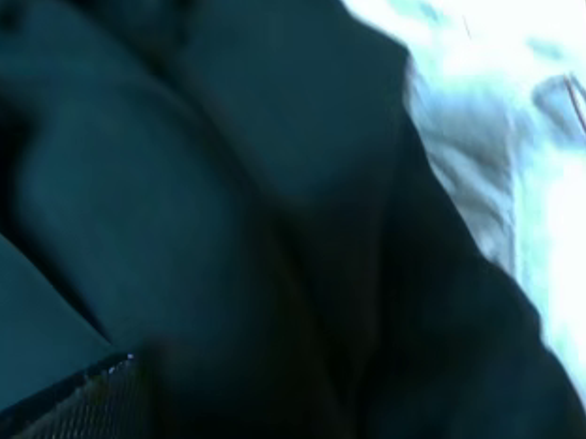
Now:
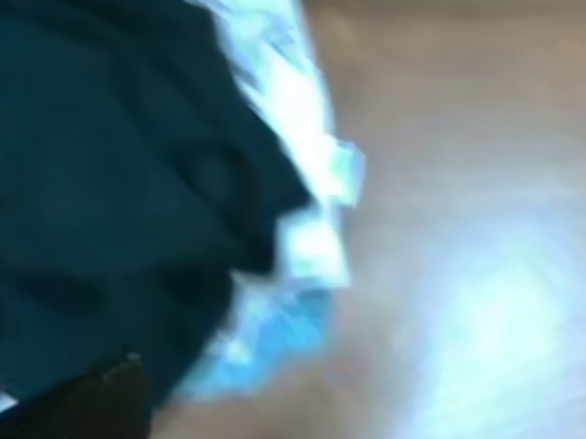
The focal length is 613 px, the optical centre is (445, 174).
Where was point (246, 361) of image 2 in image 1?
out of view
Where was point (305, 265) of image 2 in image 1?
out of view
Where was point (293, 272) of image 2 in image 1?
out of view
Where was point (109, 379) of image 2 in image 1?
on the gripper
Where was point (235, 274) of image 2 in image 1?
out of view
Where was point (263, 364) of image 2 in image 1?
out of view
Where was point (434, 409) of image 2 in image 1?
out of view
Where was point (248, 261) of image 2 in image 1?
out of view
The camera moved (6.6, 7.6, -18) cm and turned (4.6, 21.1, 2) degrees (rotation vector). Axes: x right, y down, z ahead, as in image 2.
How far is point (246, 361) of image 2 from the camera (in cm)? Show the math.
In image 1: out of view, so can't triangulate
Estimated depth ≈ 37.1 cm
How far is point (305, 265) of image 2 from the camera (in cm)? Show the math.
In image 1: out of view, so can't triangulate
Estimated depth ≈ 35.9 cm
